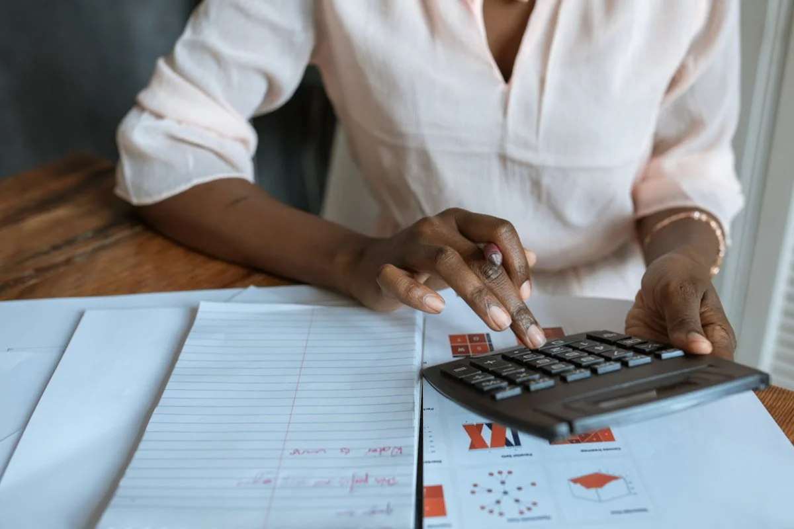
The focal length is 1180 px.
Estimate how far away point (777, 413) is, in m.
0.719
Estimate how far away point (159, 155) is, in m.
0.946
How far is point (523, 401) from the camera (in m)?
0.658
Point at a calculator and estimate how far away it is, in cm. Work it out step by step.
Pixel: (587, 383)
Edges: (432, 385), (767, 376)
Apparent span = sqrt((767 - 432)^2 + (385 - 376)^2) = 335 px
Physical span ≈ 19.4 cm
Distance = focal length * physical span / apparent span = 1180 * 19.4 / 335 = 68.3 cm
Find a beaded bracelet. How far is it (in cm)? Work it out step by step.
Pixel: (695, 217)
Edges: (660, 221), (724, 243)
Apparent span = sqrt((724 - 660)^2 + (243 - 221)^2) = 68 px
Physical span ≈ 5.7 cm
Distance = focal length * physical span / apparent span = 1180 * 5.7 / 68 = 98.9 cm
